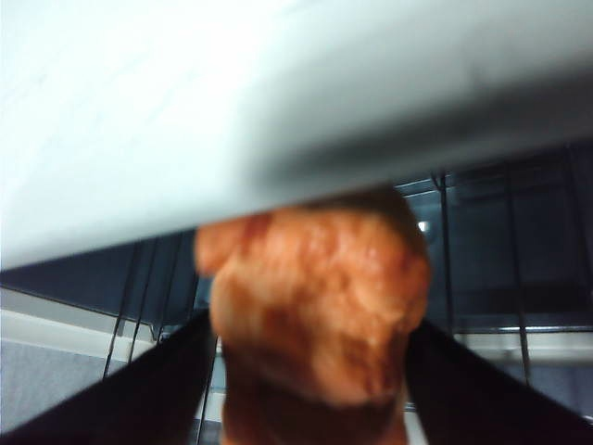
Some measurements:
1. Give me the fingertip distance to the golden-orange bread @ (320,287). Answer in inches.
1.6
